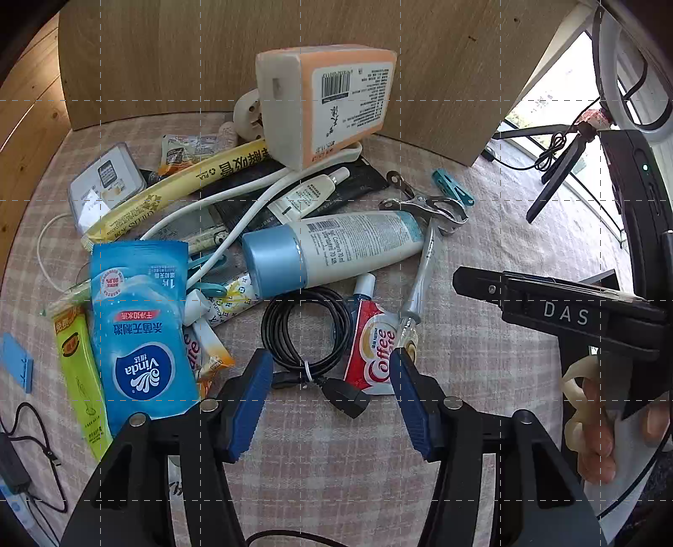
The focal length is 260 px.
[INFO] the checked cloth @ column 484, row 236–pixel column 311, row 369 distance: 22.5 centimeters.
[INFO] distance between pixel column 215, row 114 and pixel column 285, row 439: 30.7 centimeters.
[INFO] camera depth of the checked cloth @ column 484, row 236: 24.4 centimeters.
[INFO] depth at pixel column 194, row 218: 17.0 centimeters.
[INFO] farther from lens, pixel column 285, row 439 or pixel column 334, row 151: Pixel column 334, row 151.
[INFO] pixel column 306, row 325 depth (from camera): 17.7 centimeters.
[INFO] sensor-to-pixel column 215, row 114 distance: 21.1 centimeters.
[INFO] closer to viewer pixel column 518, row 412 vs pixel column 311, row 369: Pixel column 518, row 412.
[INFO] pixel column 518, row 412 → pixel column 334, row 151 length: 19.5 centimeters.
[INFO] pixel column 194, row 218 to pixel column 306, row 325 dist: 11.7 centimeters.
